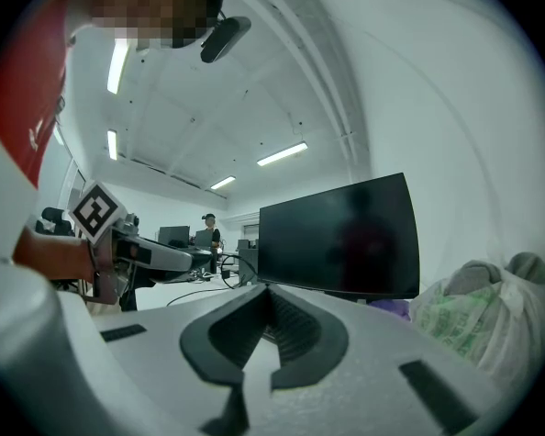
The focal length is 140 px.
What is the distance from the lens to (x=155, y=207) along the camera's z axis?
3.582 meters

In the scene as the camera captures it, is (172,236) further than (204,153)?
No

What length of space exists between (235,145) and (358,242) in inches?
138.52

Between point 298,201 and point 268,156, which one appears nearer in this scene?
point 298,201

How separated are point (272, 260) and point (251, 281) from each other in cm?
28.0

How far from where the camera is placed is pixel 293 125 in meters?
2.527

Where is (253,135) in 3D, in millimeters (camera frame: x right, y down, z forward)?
(-415, -1866, 2826)

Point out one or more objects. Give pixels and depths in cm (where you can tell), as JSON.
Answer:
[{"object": "bag", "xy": [482, 307]}, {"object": "monitor", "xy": [339, 239], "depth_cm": 42.7}]

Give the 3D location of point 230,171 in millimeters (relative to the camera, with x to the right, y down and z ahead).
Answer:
(-1341, -1513, 4209)

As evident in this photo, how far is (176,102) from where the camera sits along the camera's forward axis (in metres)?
1.831

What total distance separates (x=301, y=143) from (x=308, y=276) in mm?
2477

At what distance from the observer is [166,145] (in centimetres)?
287.1

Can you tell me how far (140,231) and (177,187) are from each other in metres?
1.938

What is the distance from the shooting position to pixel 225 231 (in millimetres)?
5636

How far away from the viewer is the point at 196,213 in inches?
186.41

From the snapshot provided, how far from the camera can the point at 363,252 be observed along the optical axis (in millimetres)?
370

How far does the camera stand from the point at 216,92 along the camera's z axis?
181.0cm

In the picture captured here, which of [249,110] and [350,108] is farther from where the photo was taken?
[249,110]
